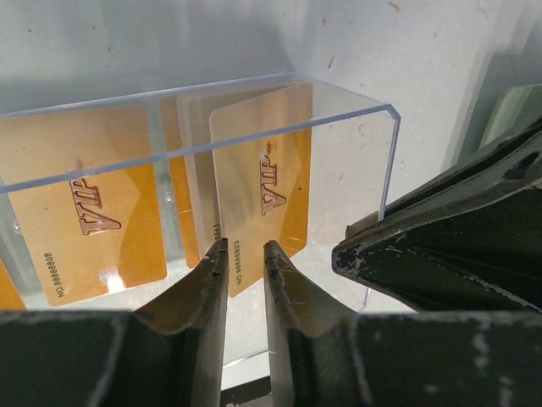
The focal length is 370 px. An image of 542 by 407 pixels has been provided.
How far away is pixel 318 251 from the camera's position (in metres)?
0.224

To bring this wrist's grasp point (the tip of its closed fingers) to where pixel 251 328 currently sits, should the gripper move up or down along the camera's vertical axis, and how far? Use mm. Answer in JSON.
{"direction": "down", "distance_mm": 61}

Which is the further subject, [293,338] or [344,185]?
[344,185]

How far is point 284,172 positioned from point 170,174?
50 millimetres

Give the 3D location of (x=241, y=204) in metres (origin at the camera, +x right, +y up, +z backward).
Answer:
(-0.012, -0.001, -0.152)

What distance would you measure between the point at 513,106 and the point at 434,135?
4.5 cm

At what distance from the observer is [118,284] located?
0.556ft

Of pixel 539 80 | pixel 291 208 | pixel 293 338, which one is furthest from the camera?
pixel 539 80

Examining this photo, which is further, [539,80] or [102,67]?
[539,80]

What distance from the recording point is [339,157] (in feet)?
0.641

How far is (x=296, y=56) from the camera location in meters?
0.158

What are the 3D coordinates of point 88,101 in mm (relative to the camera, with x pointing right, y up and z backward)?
(-69, 38, -133)

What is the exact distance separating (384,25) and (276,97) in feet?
0.215

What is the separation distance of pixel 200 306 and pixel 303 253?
0.142 meters

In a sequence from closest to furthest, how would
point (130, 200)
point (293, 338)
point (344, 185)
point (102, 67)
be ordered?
point (293, 338), point (102, 67), point (130, 200), point (344, 185)

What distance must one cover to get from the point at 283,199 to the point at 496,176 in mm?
86

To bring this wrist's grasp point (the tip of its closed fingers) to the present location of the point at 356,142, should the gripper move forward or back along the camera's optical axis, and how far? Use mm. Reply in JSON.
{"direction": "forward", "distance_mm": 46}

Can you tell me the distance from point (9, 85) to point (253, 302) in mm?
165

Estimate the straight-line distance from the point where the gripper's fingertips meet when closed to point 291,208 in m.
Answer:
0.035

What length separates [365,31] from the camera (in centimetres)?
16.6

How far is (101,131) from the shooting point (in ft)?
0.447

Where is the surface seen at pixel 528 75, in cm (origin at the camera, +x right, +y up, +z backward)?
(15.3, 7.6, -22.3)

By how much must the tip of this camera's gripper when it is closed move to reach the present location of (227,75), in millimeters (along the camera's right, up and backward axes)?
(-8, 72, -1)

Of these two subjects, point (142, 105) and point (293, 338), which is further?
point (142, 105)

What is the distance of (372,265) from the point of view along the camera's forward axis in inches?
5.52

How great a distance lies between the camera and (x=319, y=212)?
0.209 metres

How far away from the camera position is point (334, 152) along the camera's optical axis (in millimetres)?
192
